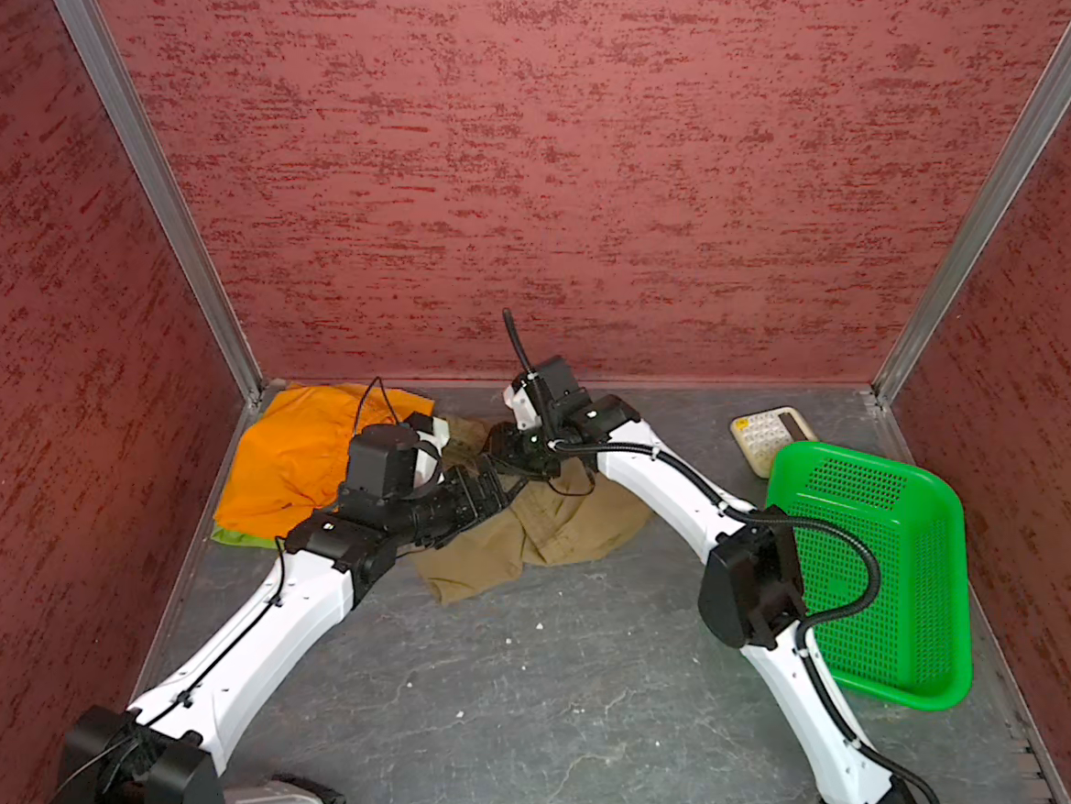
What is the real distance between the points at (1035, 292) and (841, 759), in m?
0.704
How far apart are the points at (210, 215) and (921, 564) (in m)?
1.192
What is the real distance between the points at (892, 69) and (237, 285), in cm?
102.7
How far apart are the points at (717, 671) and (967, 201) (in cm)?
79.9
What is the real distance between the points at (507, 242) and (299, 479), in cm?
49.2
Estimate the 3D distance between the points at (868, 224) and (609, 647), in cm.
75.9
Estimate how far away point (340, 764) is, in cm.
82.2
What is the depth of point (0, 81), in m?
0.695
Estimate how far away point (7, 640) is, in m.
0.698
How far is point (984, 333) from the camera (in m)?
1.027
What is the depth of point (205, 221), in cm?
103.1
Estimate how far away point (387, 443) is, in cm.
62.7
